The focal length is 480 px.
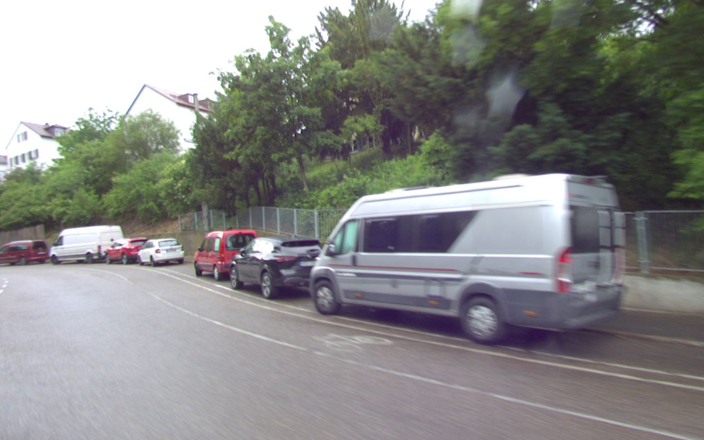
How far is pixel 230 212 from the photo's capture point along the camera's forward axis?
91.7 ft

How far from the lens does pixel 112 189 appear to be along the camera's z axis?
159 feet

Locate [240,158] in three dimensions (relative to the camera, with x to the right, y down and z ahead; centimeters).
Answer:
(-499, -268, 2236)

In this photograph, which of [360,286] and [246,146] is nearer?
[360,286]

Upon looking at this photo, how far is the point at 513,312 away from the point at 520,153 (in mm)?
4630

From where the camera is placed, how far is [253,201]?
31992 mm

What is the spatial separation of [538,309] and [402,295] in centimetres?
267

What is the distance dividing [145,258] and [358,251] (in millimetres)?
22594

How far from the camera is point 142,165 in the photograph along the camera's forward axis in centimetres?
4299

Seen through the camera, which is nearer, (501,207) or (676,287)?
(501,207)

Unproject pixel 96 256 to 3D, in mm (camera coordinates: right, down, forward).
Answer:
(-17691, 2487, 34782)

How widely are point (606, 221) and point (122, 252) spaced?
30921 mm

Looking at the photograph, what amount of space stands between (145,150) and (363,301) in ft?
145

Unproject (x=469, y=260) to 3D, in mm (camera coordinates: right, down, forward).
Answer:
(1832, 614, 7365)

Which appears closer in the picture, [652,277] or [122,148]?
[652,277]

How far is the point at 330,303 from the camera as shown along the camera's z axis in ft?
33.4

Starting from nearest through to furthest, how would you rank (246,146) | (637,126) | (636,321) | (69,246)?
(636,321), (637,126), (246,146), (69,246)

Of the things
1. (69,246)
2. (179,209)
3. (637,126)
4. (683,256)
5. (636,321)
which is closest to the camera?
(636,321)

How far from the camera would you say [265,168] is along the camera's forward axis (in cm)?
2679

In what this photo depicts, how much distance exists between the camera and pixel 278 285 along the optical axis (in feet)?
40.9

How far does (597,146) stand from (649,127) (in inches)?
50.1

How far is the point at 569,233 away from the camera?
6222 mm

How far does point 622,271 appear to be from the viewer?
7421 mm
